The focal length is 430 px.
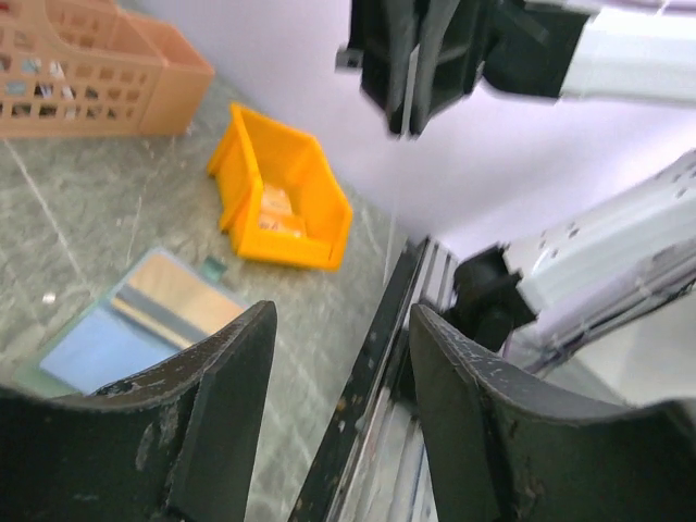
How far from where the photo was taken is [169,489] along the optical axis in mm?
68

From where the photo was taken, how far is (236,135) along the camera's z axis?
0.45 m

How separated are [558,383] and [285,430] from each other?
56.3 cm

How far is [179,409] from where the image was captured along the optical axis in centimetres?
7.0

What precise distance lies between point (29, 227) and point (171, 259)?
4.00 inches

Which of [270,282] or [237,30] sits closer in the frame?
[270,282]

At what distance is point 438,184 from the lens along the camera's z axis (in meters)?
0.71

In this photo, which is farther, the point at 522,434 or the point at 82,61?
the point at 82,61

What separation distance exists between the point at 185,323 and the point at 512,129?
1.805 ft

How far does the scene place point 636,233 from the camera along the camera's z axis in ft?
1.20

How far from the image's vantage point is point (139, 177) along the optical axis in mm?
418

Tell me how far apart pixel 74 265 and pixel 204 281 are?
0.09 metres

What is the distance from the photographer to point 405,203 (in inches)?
29.29

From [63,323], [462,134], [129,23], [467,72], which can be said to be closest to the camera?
[467,72]

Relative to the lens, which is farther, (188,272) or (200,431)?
(188,272)

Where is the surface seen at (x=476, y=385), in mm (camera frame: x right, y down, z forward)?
(25, 24, 83)

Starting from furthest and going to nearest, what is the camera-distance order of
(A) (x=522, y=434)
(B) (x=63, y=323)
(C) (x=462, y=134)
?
1. (C) (x=462, y=134)
2. (B) (x=63, y=323)
3. (A) (x=522, y=434)

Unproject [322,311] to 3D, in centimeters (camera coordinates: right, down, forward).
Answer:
(-2.6, 5.1, 45.4)

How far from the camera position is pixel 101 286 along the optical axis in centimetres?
31.8

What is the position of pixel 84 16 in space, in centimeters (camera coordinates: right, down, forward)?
(-25.1, -23.6, 40.3)

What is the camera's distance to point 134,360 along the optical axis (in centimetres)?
28.8

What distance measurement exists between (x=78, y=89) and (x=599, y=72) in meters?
0.41

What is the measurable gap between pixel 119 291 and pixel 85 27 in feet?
0.94
